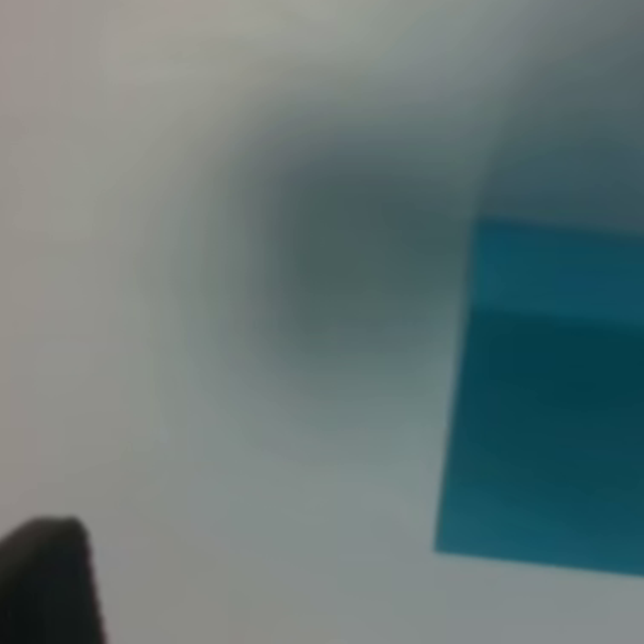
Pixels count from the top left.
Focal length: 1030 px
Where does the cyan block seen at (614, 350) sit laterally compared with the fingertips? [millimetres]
right 21
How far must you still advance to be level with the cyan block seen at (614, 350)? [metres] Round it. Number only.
0.03
